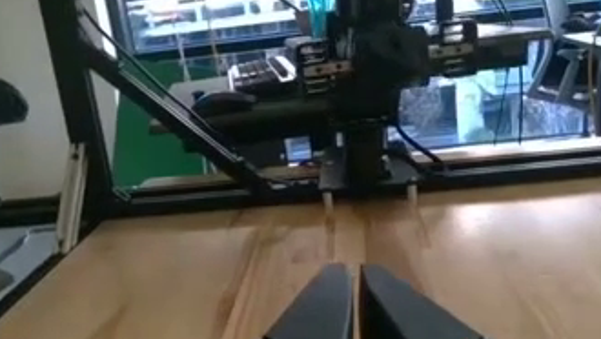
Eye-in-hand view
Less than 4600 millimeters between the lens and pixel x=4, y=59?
Yep
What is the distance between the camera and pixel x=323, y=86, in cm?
59.4 centimeters
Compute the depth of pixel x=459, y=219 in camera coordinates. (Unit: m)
0.659 meters
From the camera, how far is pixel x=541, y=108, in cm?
321.1 centimeters
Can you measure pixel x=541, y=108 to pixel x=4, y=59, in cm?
296.5 centimeters
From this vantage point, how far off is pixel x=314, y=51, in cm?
59.1 centimeters
